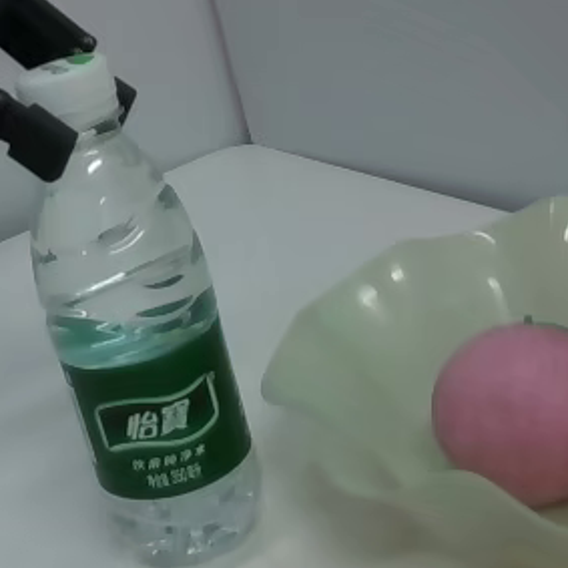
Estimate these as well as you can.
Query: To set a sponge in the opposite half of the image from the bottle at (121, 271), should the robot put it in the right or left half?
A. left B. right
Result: B
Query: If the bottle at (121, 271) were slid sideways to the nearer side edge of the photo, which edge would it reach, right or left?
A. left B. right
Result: A
